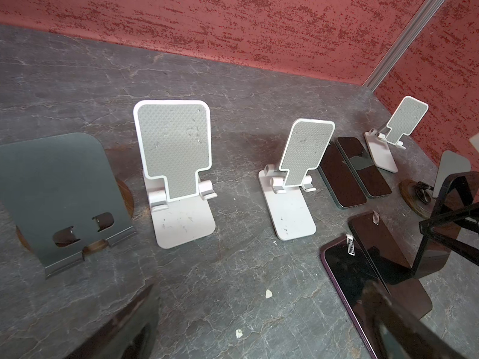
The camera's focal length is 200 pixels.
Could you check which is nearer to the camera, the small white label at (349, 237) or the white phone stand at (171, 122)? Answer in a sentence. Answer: Depth-wise, of the small white label at (349, 237) and the white phone stand at (171, 122), the nearer is the white phone stand.
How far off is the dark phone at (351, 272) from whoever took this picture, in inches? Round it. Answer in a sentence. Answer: The dark phone at (351, 272) has a depth from the camera of 11 in.
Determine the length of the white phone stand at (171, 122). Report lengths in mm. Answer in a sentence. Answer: The object referred to as the white phone stand at (171, 122) is roughly 144 mm long.
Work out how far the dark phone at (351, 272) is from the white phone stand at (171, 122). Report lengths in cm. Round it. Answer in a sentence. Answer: Between the dark phone at (351, 272) and the white phone stand at (171, 122), the distance is 28 cm.
